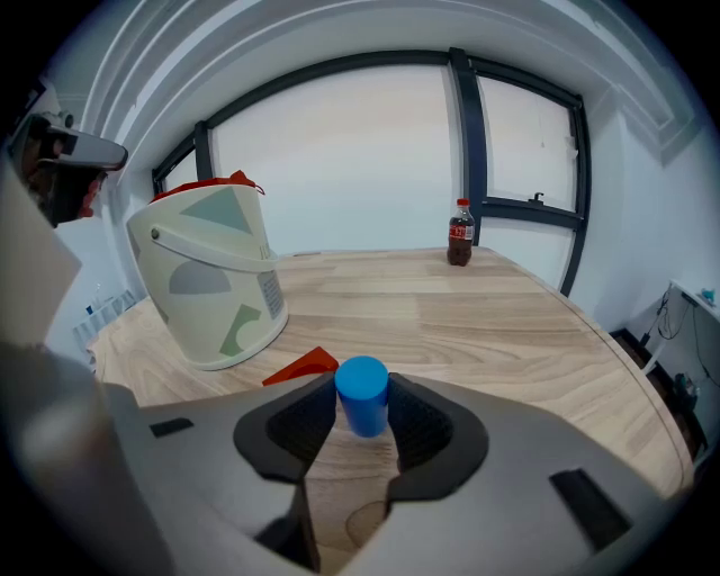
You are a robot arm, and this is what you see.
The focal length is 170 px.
Operator: What depth does the camera see the blue cylinder near (362,395) at?
Robot: around 9.0 cm
Operator: The surface at (370,304) — depth?
Robot: around 27.4 cm
Operator: How far is the surface at (302,316) located from the blue cylinder near (362,395)?
Robot: around 19.3 cm
